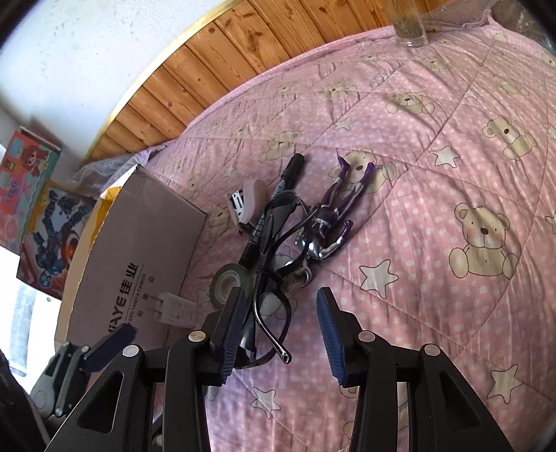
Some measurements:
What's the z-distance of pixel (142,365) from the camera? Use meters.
0.059 meters
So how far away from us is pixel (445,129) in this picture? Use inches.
6.5 inches
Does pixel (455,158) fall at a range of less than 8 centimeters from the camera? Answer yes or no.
No
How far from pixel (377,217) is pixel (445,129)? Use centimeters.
12.6 centimeters
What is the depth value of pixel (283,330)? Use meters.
0.162 meters
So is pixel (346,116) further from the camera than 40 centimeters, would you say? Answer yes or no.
No
